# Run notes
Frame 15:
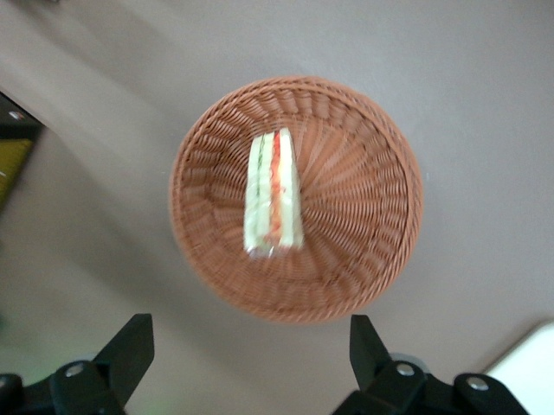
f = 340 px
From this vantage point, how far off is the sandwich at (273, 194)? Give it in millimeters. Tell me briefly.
344 millimetres or so.
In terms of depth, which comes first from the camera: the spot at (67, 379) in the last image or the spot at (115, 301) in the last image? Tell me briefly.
Closer: the spot at (67, 379) in the last image
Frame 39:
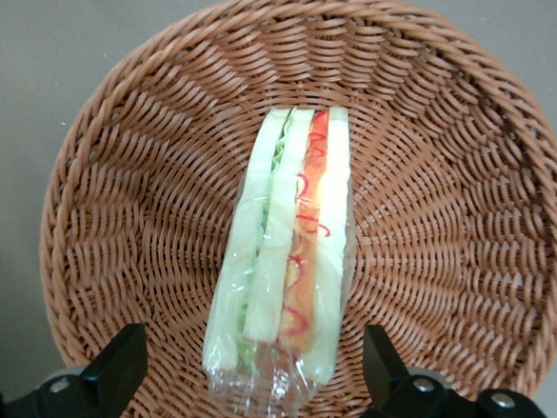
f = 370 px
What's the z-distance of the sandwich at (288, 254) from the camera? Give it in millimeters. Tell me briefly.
That's 150 millimetres.
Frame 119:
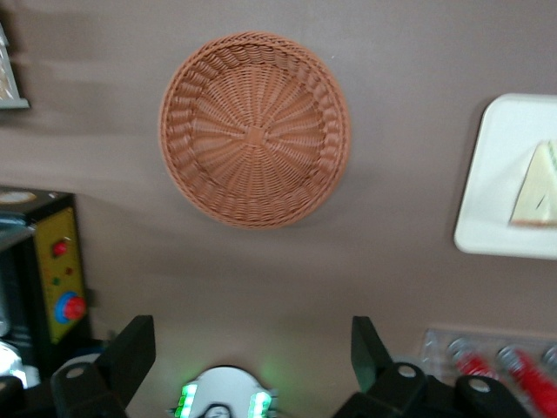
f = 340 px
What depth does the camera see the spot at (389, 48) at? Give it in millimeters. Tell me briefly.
About 508 millimetres from the camera.
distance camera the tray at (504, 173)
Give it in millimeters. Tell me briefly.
Estimated at 556 millimetres.
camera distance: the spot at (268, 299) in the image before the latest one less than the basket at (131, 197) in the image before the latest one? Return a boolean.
true
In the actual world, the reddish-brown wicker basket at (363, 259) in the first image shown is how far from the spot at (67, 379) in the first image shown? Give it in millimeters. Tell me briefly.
Estimated: 362 millimetres.
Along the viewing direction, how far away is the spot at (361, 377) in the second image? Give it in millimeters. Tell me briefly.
249 millimetres from the camera.
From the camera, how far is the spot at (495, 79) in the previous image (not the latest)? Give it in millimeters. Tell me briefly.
Roughly 185 millimetres from the viewpoint.
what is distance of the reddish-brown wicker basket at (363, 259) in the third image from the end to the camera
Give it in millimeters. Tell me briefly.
Estimated at 420 millimetres.
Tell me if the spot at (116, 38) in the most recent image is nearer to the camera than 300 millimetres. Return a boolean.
false
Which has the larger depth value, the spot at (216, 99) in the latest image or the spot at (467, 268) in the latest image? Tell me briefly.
The spot at (467, 268) in the latest image.
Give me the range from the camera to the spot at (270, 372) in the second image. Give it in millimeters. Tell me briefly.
129 millimetres from the camera.
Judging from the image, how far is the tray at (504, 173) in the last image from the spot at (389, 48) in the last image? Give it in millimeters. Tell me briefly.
About 278 millimetres, straight-line.
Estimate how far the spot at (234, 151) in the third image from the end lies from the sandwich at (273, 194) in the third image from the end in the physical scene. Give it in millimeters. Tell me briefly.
The distance is about 112 millimetres.
